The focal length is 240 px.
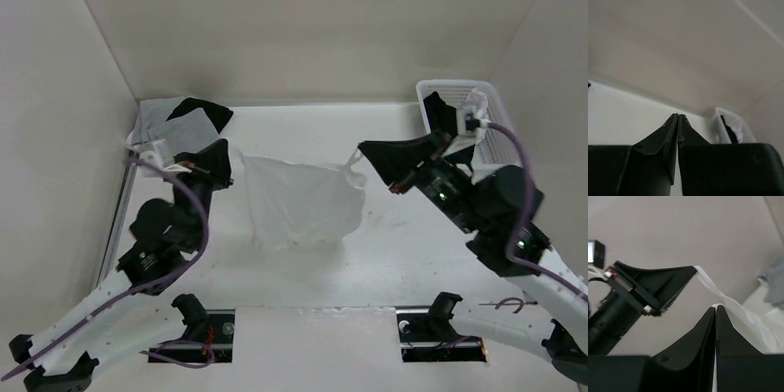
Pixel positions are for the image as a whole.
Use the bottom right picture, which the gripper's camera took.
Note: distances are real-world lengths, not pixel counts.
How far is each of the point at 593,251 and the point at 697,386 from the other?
1.189ft

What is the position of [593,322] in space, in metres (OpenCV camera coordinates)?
(-0.131, 0.040, 0.378)

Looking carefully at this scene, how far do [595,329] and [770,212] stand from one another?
847 mm

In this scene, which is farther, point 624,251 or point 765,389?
point 624,251

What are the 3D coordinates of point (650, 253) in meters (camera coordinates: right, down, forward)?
(-0.113, -0.130, 0.805)

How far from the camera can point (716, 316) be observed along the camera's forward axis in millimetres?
128

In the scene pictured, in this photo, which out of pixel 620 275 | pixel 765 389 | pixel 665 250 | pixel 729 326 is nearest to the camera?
pixel 765 389

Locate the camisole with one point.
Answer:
[729,303]

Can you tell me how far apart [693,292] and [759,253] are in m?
0.34

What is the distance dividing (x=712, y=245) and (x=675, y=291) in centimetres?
55.1

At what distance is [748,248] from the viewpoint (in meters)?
0.96

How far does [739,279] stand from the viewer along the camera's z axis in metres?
0.98

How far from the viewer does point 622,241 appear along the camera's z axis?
76.0cm

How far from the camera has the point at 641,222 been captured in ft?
2.52

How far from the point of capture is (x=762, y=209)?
94.4 cm

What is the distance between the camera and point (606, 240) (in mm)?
741

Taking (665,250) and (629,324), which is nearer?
(629,324)

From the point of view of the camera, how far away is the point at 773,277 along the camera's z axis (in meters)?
0.86
